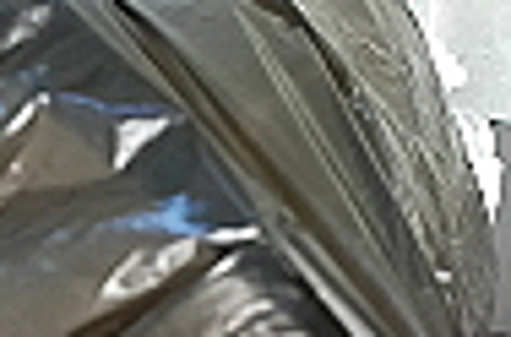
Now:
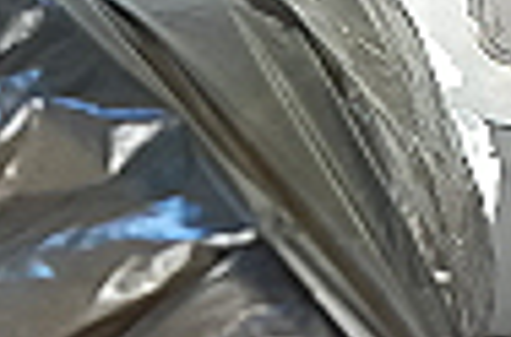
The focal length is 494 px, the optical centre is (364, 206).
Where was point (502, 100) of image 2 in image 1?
[506, 100]
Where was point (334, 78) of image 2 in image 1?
[339, 79]
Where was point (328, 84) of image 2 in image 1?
[333, 84]
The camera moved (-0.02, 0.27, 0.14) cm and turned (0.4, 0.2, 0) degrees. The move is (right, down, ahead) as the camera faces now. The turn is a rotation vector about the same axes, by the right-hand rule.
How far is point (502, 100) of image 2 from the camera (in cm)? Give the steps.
In image 1: (506, 100)
Lens distortion: small
With the camera's turn undone = (506, 100) rotated by (-0.4, -0.2, 0) degrees = (504, 104)
Shift in y = 104 - 100 = 4 px, too small to triangulate
Depth by eye ≈ 89.6 cm
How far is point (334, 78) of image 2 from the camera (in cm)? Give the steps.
In image 1: (339, 79)
Lens distortion: small
With the camera's turn undone = (339, 79) rotated by (-0.4, -0.2, 0) degrees = (337, 83)
Shift in y = 83 - 78 = 5 px, too small to triangulate
Depth by eye ≈ 16.2 cm
